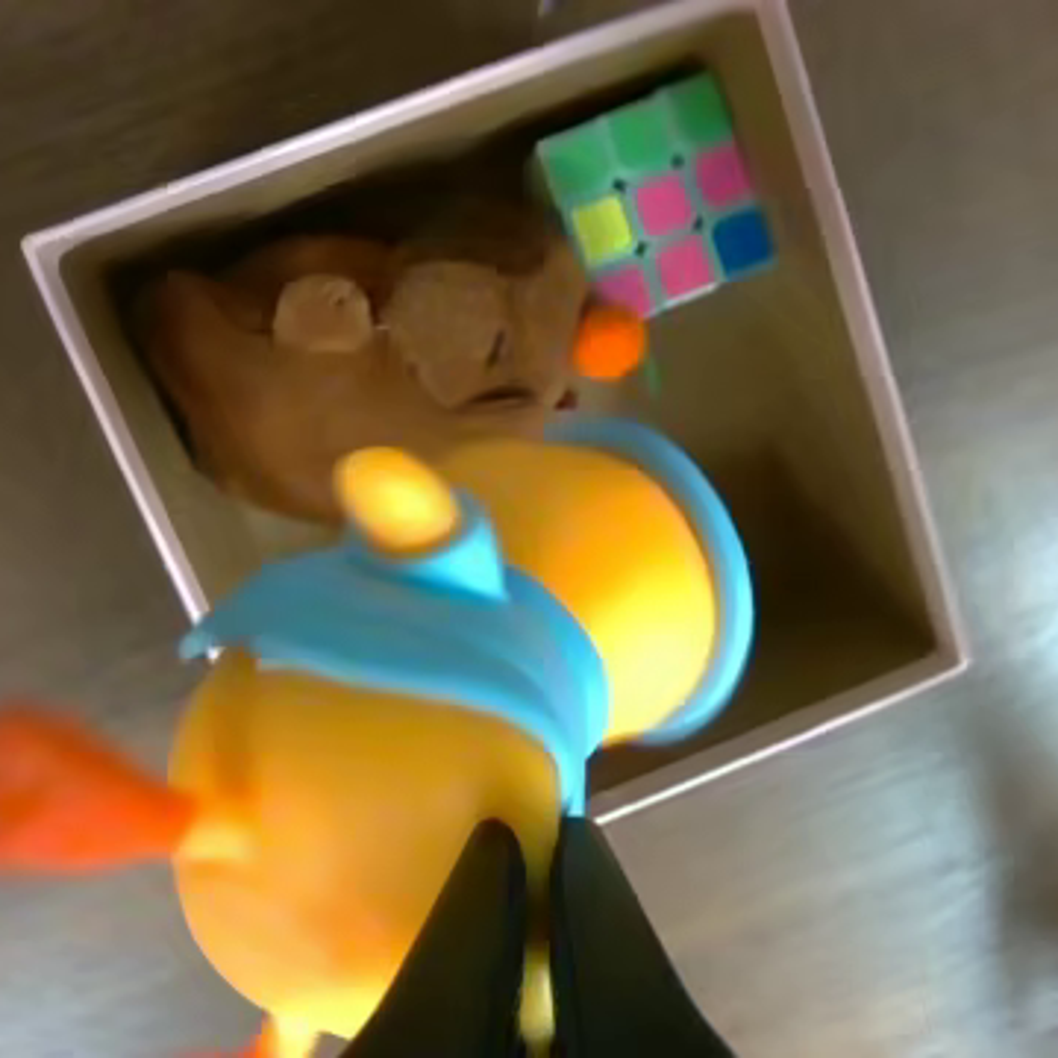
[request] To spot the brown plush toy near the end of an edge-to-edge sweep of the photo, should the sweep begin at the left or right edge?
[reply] right
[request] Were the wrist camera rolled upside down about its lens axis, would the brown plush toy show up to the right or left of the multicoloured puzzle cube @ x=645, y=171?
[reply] right
